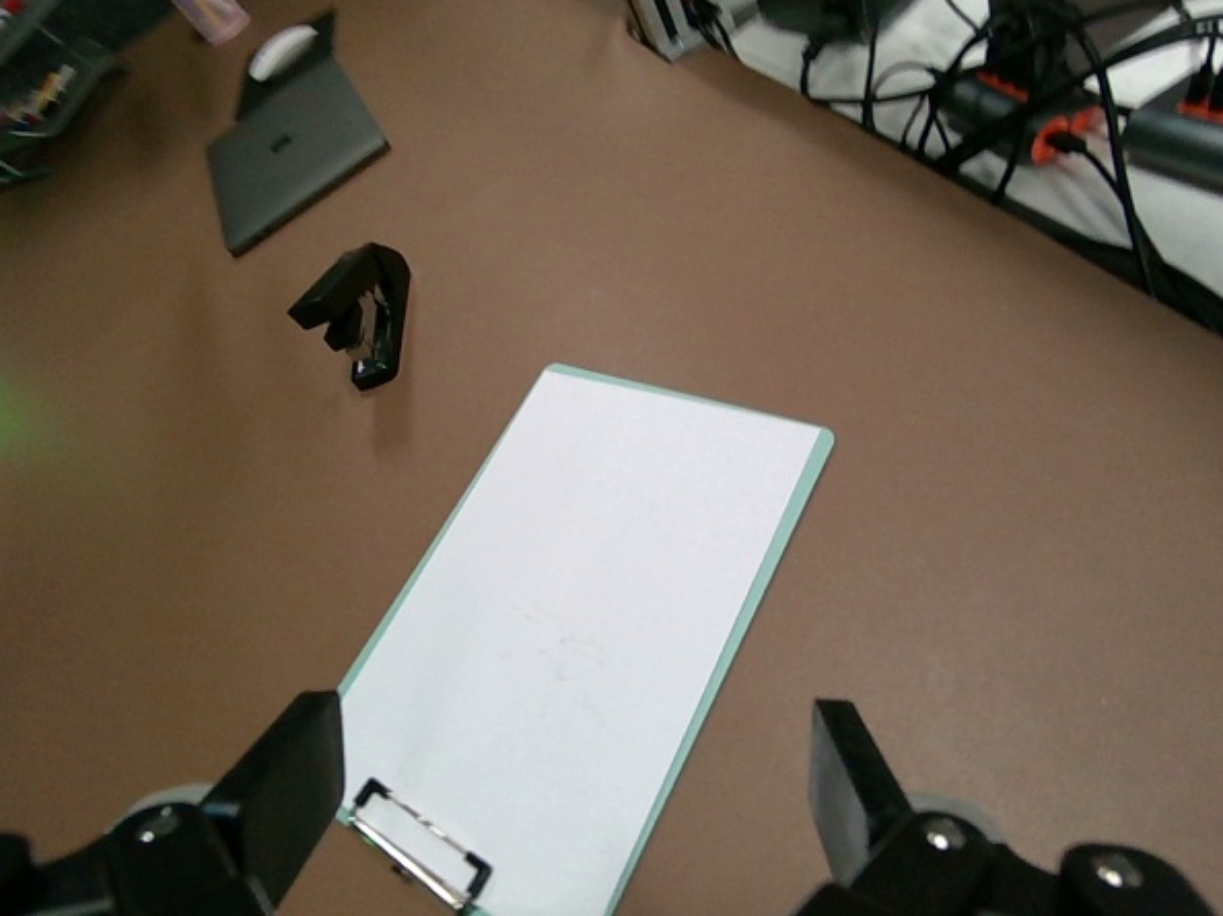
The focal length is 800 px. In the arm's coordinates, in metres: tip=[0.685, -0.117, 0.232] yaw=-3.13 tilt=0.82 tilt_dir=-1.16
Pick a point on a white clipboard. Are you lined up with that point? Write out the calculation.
White clipboard: at (530, 694)
Spot straight below the gripper: (820, 854)
Error right in the picture ≈ -0.146 m
Error up in the picture ≈ 0.087 m
Picture right, in the arm's axes = (cos(yaw), sin(yaw)) = (cos(-3.13), sin(-3.13)) = (-1.000, -0.012)
Picture up, in the arm's axes = (-sin(yaw), cos(yaw)) = (0.012, -1.000)
Move = error right × picture right + error up × picture up = -0.146 × (-1.000, -0.012) + 0.087 × (0.012, -1.000) = (0.147, -0.085) m
New position = tip + move = (0.685, -0.117) + (0.147, -0.085) = (0.832, -0.202) m
Distance to move = √(0.147² + (-0.085)²) = 0.170 m
Lined up (within 0.02 m)? 0.170 ≥ 0.02, so no
